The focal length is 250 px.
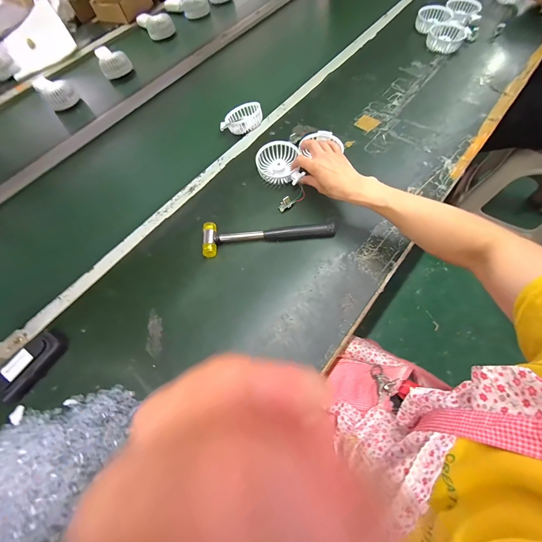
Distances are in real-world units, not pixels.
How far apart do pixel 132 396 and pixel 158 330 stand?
3.87 inches

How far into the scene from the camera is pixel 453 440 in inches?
8.68

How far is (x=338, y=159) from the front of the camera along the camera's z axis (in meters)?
0.435

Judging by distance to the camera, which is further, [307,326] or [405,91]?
[405,91]

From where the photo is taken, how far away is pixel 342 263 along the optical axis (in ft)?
1.460

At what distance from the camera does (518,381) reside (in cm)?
19.7

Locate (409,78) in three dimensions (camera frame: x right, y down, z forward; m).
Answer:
(0.343, -0.477, 0.626)

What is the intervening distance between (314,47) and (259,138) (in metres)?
0.733

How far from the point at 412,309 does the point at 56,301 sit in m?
1.163

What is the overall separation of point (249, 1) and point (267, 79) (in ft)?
1.215

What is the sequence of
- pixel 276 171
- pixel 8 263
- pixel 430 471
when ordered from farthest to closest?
pixel 8 263 → pixel 276 171 → pixel 430 471

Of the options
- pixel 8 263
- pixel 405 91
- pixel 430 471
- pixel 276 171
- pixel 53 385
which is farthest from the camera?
pixel 8 263

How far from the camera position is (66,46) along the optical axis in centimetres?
88.3

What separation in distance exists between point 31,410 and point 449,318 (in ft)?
4.083

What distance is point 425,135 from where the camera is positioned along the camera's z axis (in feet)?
1.798

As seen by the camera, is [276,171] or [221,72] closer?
[276,171]

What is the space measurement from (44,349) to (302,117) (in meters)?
0.674

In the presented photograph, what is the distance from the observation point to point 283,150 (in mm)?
524

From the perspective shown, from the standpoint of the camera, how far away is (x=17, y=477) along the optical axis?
0.321 m

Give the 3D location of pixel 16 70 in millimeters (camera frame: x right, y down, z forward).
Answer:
(-840, -661, 832)

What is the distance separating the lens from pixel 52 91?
2.360 ft

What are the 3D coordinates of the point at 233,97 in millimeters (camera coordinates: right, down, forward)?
(-165, -758, 1101)

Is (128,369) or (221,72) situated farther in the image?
(221,72)
